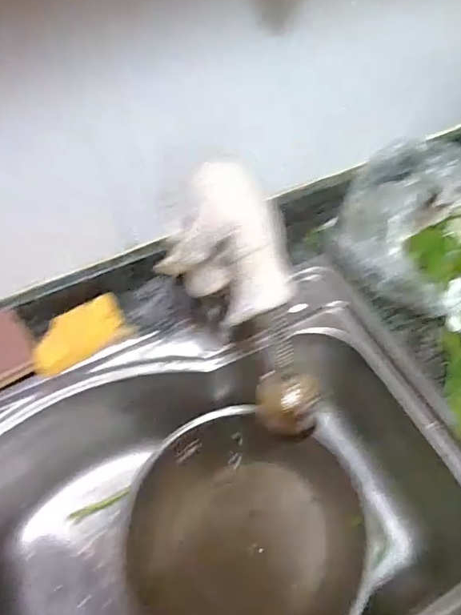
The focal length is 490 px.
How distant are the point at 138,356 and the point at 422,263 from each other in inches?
14.67

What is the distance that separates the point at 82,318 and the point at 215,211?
324 millimetres

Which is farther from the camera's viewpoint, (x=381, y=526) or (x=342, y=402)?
(x=342, y=402)

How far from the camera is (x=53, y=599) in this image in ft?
1.98

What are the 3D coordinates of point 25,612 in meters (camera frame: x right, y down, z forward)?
(-0.240, 0.358, 0.584)

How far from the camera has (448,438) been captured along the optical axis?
1.664 ft

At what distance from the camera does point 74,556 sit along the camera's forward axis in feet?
2.09

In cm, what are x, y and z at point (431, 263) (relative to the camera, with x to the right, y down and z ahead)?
(25.2, -5.6, 60.6)

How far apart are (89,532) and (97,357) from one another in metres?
0.25

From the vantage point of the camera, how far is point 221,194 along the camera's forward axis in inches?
12.71

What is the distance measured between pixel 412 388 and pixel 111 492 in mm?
430

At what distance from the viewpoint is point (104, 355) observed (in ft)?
1.96

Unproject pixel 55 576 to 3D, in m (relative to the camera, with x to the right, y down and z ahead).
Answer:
(-0.217, 0.334, 0.618)

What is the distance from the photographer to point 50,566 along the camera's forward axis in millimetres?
622

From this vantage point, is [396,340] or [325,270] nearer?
[396,340]

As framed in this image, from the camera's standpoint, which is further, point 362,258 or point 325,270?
point 325,270

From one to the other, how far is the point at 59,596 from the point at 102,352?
0.30m

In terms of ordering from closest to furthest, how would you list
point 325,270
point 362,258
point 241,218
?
point 241,218
point 362,258
point 325,270

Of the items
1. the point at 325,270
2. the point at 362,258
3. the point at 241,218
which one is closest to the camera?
the point at 241,218

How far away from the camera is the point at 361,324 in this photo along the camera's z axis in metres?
0.60

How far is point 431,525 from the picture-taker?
24.75 inches

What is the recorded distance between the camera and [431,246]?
1.980 ft

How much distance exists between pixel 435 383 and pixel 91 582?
485 mm
